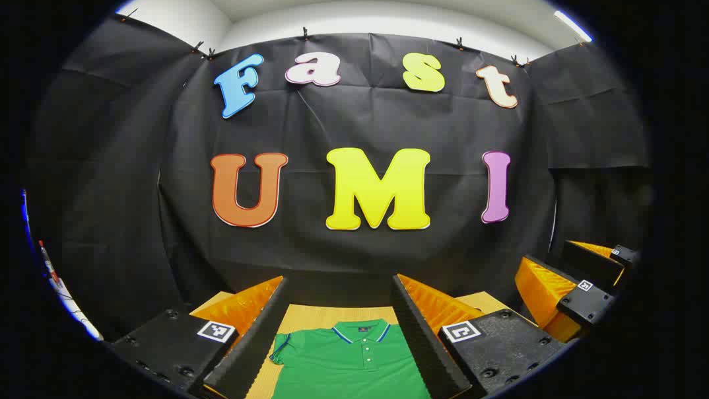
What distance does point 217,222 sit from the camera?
37.5cm

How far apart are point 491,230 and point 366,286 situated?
1.032ft

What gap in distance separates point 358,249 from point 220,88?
1.746 ft

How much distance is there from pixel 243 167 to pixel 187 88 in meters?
0.340

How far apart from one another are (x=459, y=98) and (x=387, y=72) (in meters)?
0.185

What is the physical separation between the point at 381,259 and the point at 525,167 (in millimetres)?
455

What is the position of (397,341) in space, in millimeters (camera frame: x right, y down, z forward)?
(68, 245, 246)

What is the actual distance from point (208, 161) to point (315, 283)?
37.6cm

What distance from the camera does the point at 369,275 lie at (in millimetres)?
398

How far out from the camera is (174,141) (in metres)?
0.354

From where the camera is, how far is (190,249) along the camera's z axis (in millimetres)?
367

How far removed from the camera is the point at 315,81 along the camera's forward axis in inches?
15.01

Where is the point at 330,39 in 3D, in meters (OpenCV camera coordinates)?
(-0.055, -0.450, 0.379)

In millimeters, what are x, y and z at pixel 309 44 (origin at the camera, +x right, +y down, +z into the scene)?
(-107, -432, 377)

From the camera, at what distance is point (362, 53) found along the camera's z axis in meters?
0.387

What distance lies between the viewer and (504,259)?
41.6cm

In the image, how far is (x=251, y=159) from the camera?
1.257 feet

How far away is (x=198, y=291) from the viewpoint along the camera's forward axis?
36.6cm
